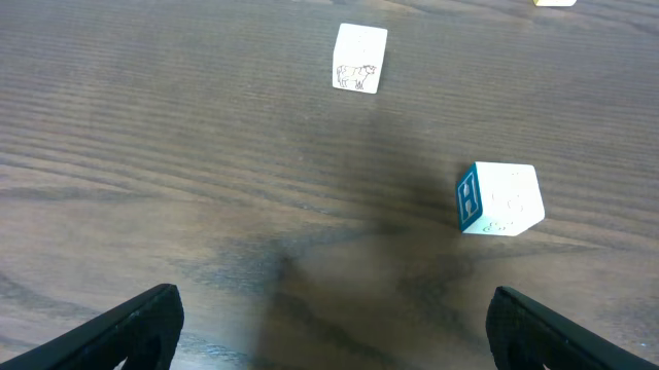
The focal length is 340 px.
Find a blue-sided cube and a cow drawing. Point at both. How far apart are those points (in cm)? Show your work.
Blue-sided cube: pixel (467, 189), depth ≈ 17.9 cm
Cow drawing: pixel (348, 73), depth ≈ 21.4 cm
Gap across the image ≈ 9.7 cm
Depth gap = 21.4 - 17.9 = 3.5 cm
Straight-line distance = √(gap across the image² + depth gap²) = √(9.7² + 3.5²) = 10.3 cm
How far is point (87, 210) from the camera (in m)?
0.189
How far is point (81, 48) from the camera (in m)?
0.239
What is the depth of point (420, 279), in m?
0.178
